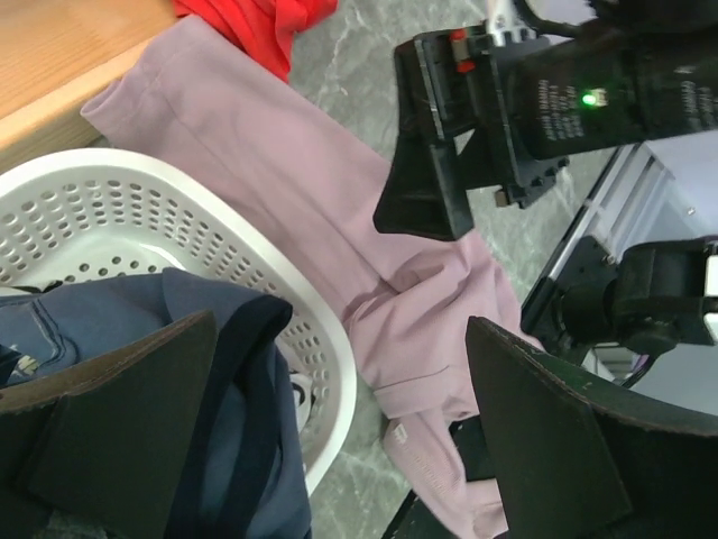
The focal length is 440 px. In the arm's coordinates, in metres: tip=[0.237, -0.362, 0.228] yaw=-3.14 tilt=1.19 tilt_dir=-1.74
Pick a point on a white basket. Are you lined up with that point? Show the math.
White basket: at (88, 213)
Where the gripper would land if lowered vertically: (275, 351)
Offset right in the image ~ -0.115 m
Offset up in the image ~ 0.088 m
Image right, in the arm's axes = (cos(yaw), sin(yaw)) = (cos(-3.14), sin(-3.14)) = (-1.000, -0.002)
Image up, in the arm's axes = (-sin(yaw), cos(yaw)) = (0.002, -1.000)
Move = offset right * image right + offset up * image up = -0.115 * (-1.000, -0.002) + 0.088 * (0.002, -1.000) = (0.115, -0.088) m
New position = tip + move = (0.237, -0.362) + (0.115, -0.088) = (0.352, -0.450) m
Length of the move = sqrt(0.115**2 + (-0.088)**2) = 0.145 m
Lined up (within 0.02 m)? 0.145 >= 0.02, so no
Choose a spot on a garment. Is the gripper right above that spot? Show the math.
Garment: at (236, 128)
Where the gripper would land if lowered vertically: (275, 351)
Offset right in the image ~ -0.028 m
Offset up in the image ~ 0.176 m
Image right, in the arm's axes = (cos(yaw), sin(yaw)) = (cos(-3.14), sin(-3.14)) = (-1.000, -0.002)
Image up, in the arm's axes = (-sin(yaw), cos(yaw)) = (0.002, -1.000)
Move = offset right * image right + offset up * image up = -0.028 * (-1.000, -0.002) + 0.176 * (0.002, -1.000) = (0.028, -0.176) m
New position = tip + move = (0.237, -0.362) + (0.028, -0.176) = (0.265, -0.538) m
Length of the move = sqrt(0.028**2 + (-0.176)**2) = 0.178 m
Lined up (within 0.02 m)? 0.178 >= 0.02, so no
